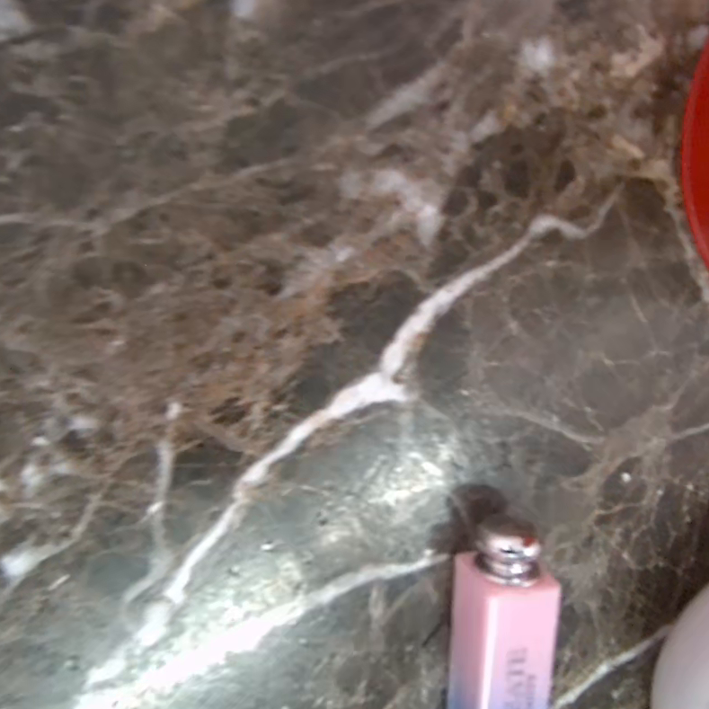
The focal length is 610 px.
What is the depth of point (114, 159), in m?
0.125
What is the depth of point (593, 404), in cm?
16.0
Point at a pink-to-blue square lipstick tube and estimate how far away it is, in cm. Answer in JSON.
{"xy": [503, 585], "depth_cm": 14.4}
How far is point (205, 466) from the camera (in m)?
0.141
